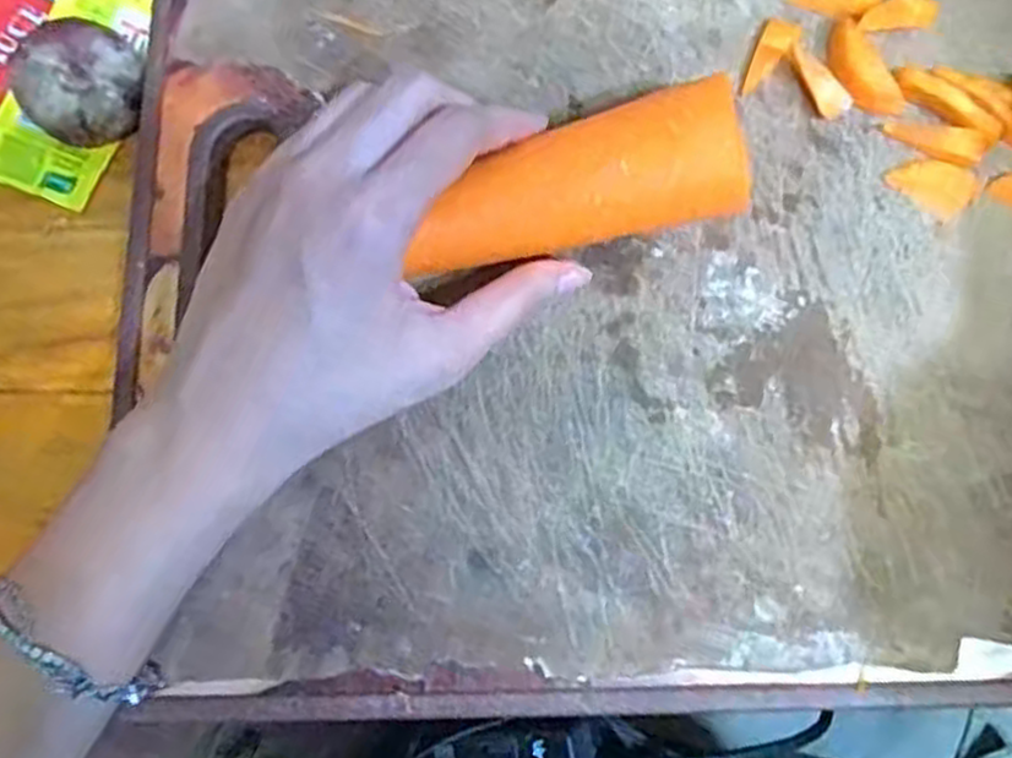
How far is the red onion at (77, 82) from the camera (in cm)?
31.8
